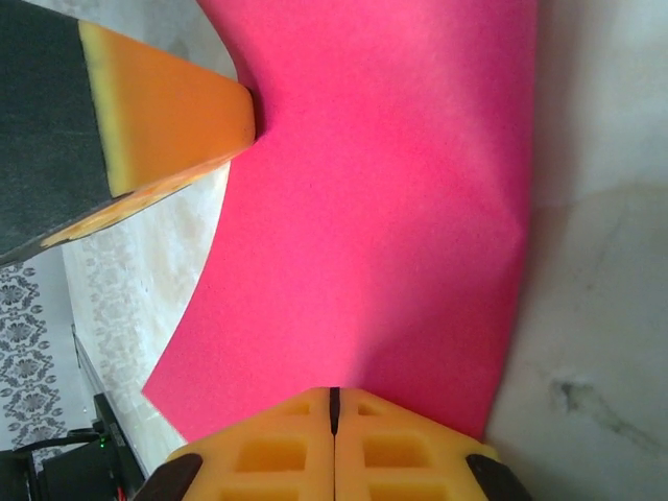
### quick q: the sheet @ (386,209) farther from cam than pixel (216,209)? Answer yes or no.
no

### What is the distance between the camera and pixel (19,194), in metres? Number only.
0.082

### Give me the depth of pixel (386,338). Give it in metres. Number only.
0.086

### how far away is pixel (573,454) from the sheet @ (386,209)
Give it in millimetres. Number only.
50

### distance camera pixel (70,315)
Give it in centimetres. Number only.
64.4

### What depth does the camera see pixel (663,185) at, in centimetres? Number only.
4.6

